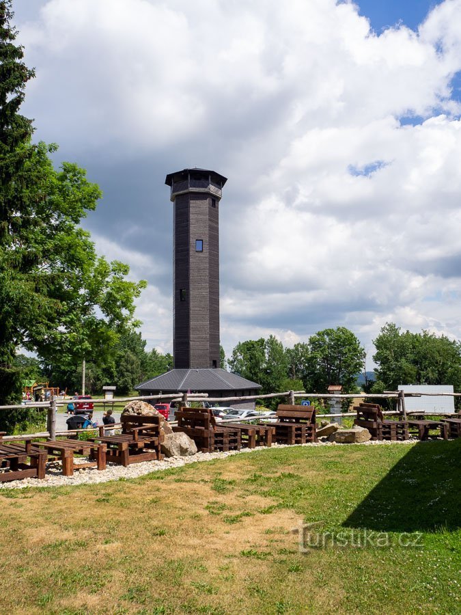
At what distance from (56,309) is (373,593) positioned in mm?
19568

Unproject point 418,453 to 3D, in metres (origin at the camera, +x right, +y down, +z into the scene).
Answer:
(5.10, 3.96, 12.46)

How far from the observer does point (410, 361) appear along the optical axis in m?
74.0

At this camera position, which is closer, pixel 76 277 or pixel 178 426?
pixel 178 426

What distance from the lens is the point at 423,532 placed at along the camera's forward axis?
6168mm

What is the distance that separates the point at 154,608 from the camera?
14.3ft

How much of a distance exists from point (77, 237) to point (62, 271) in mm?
2313

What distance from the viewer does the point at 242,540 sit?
616 cm

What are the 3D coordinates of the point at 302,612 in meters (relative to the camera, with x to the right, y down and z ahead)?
(0.67, 2.84, 4.27)

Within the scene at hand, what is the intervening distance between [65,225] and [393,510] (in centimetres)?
2204

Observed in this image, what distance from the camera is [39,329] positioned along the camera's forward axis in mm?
19719

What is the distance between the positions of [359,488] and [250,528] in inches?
120

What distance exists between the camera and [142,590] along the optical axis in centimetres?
472

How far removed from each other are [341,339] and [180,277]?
42.7 metres

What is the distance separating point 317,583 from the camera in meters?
4.79

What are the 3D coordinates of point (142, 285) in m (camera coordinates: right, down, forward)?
(-5.27, -1.29, 27.42)

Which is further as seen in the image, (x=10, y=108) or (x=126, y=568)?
(x=10, y=108)

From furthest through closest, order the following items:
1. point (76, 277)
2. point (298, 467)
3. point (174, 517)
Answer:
point (76, 277) → point (298, 467) → point (174, 517)

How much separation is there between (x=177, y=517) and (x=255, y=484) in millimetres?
2648

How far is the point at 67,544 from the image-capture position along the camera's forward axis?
19.6 ft

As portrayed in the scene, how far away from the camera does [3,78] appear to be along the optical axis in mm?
19578

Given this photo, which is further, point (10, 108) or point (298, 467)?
point (10, 108)

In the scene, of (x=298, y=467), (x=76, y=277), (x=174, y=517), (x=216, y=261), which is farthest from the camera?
(x=216, y=261)
